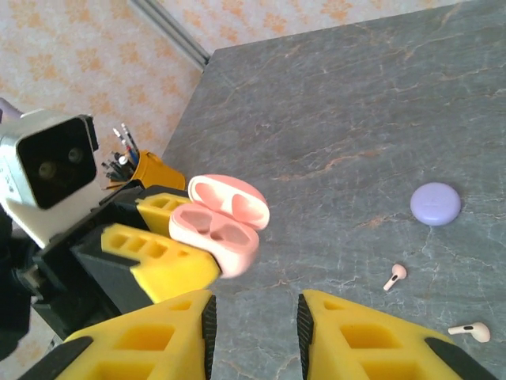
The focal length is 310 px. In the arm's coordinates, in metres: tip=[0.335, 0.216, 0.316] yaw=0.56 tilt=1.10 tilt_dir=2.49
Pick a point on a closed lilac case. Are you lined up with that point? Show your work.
Closed lilac case: at (435, 203)
Going straight down, the gripper lands at: (432, 348)
Offset right in the image ≈ 0.044 m
Offset up in the image ≈ 0.138 m
Image right, in the arm's axes = (cos(yaw), sin(yaw)) = (cos(0.56), sin(0.56)) = (0.847, 0.531)
Image up, in the arm's axes = (-sin(yaw), cos(yaw)) = (-0.531, 0.847)
Move = offset right · image right + offset up · image up = 0.044 · (0.847, 0.531) + 0.138 · (-0.531, 0.847) = (-0.036, 0.140) m
Target = tip + move = (0.335, 0.216) + (-0.036, 0.140) = (0.299, 0.356) m
Length of the move = √((-0.036)² + 0.140²) = 0.145 m
Lined up (within 0.02 m)? 0.145 ≥ 0.02, so no
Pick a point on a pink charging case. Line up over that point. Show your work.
Pink charging case: at (217, 225)
Going straight down, the gripper lands at: (432, 348)
Offset right in the image ≈ -0.045 m
Offset up in the image ≈ 0.047 m
Image right, in the arm's axes = (cos(yaw), sin(yaw)) = (cos(0.56), sin(0.56)) = (0.847, 0.531)
Image up, in the arm's axes = (-sin(yaw), cos(yaw)) = (-0.531, 0.847)
Move = offset right · image right + offset up · image up = -0.045 · (0.847, 0.531) + 0.047 · (-0.531, 0.847) = (-0.063, 0.016) m
Target = tip + move = (0.335, 0.216) + (-0.063, 0.016) = (0.272, 0.232) m
Length of the move = √((-0.063)² + 0.016²) = 0.065 m
Lined up before the move (within 0.02 m)? 0.065 ≥ 0.02, so no
